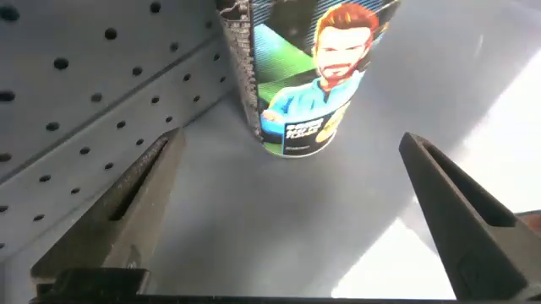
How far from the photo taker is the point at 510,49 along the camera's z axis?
0.829ft

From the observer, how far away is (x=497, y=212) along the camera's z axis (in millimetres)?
81

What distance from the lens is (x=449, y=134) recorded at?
213mm

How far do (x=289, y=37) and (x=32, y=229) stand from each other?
0.19 meters

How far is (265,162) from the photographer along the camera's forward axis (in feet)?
0.67

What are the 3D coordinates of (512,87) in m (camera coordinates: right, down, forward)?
(0.204, -0.057, 0.233)

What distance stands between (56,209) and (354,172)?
0.653 feet

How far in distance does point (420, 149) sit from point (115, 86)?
0.15 meters

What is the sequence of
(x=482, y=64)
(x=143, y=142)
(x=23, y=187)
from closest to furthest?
1. (x=23, y=187)
2. (x=143, y=142)
3. (x=482, y=64)

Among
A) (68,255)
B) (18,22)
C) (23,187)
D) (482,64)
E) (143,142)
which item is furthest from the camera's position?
(482,64)

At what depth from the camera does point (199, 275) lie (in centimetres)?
17.1

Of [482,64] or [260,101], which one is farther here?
[482,64]

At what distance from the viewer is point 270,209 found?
0.618 ft

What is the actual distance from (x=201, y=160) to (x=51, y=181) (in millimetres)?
89

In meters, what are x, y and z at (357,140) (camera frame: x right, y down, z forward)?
(0.066, -0.010, 0.210)

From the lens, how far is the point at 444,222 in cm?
9.2

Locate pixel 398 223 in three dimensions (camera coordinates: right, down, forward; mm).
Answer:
(85, 46, 184)

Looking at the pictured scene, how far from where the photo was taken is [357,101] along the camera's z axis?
22.5 centimetres

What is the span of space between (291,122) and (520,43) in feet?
0.83

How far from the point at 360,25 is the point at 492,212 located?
79 mm

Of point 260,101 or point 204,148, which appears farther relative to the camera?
point 204,148

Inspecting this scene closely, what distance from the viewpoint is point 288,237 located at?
18.1 centimetres

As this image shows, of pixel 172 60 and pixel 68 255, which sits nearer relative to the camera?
pixel 68 255
